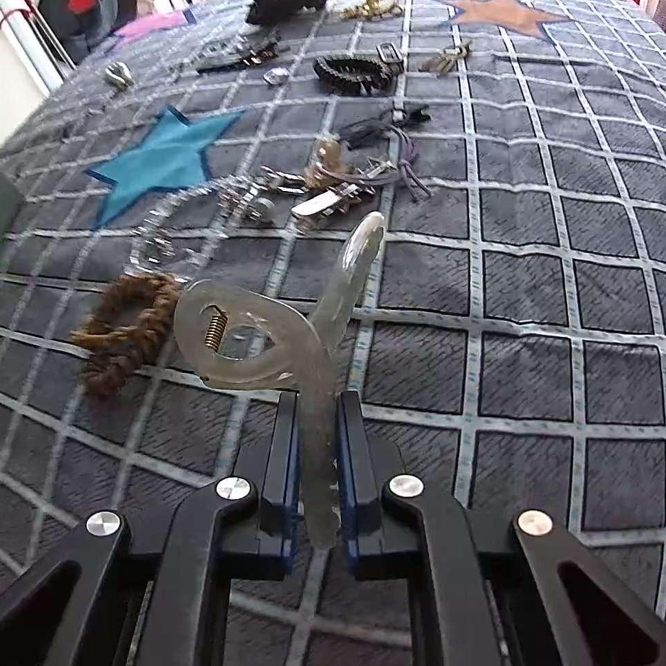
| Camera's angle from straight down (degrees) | 29 |
